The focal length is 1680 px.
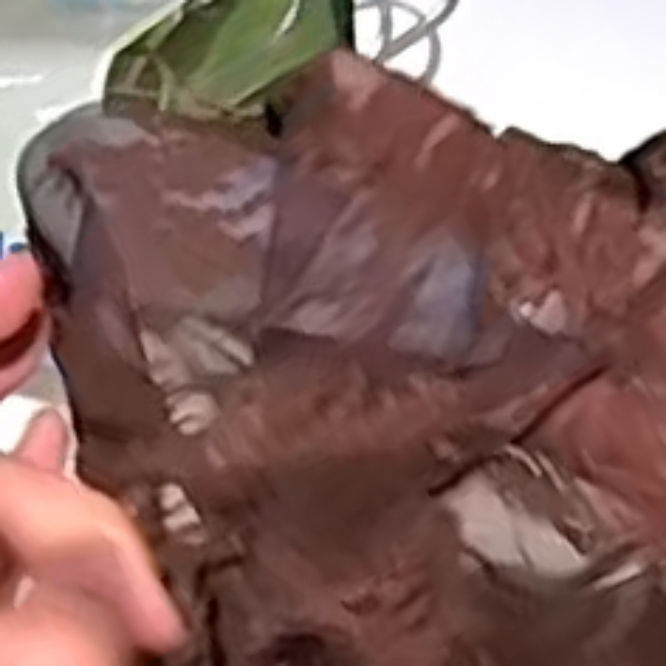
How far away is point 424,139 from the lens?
314 millimetres

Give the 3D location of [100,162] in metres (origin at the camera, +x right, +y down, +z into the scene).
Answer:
(-0.042, -0.031, 0.304)

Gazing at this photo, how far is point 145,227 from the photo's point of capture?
0.305 meters

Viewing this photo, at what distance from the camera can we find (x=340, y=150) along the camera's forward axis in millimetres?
311

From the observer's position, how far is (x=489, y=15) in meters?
0.773

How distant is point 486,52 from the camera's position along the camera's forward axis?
77.6 centimetres

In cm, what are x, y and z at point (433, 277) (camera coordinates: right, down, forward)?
(1.8, -1.0, 30.7)

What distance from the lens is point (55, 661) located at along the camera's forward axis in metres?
0.214

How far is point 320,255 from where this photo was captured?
1.015ft

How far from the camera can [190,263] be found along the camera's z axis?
0.306m

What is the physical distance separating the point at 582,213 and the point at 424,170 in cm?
2.9

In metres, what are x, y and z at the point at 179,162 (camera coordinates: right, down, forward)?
(-0.029, -0.032, 0.314)

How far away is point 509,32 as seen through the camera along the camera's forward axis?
2.554 ft

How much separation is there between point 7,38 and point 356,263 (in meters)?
0.360

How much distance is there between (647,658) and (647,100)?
0.495m
